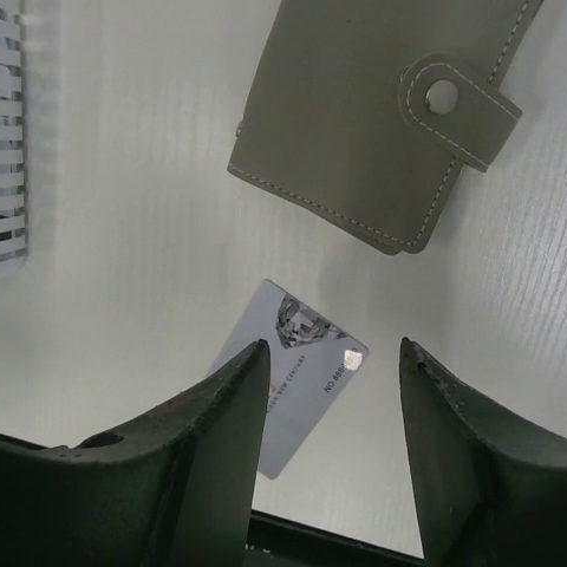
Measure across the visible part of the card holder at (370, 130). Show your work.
Physical size ~ 8.5 cm
Edge pixels: (259, 61), (505, 140)
Apparent size = sqrt((505 - 259)**2 + (140 - 61)**2) = 258 px
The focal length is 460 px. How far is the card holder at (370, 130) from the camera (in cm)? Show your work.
Distance = focal length * physical size / apparent size = 460 * 8.5 / 258 = 15.2 cm
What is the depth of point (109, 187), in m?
0.196
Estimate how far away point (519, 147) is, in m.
0.157
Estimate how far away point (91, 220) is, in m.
0.203
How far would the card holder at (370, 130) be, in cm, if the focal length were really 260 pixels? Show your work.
Distance = focal length * physical size / apparent size = 260 * 8.5 / 258 = 8.6 cm
